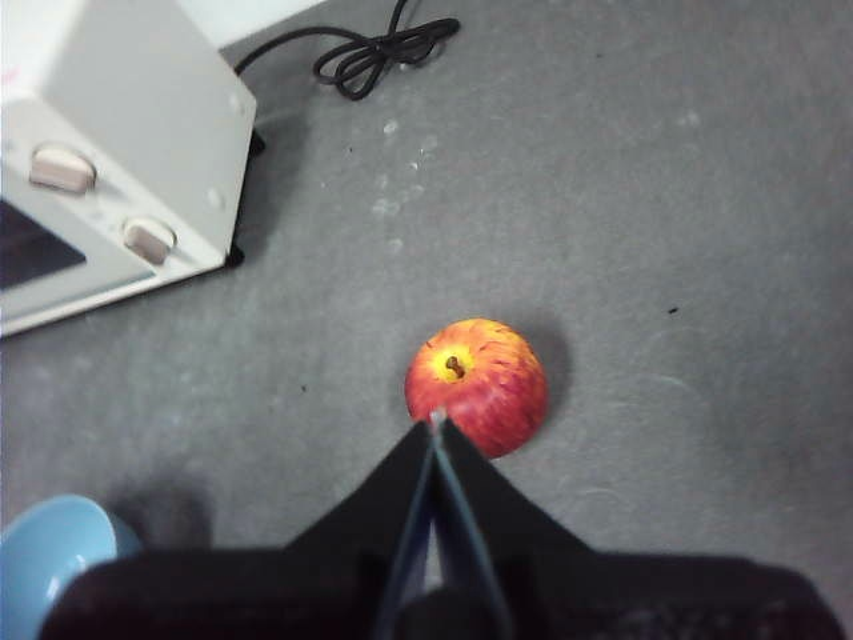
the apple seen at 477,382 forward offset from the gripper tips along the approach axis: 15.2 centimeters
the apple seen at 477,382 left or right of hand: right
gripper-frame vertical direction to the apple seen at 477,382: down
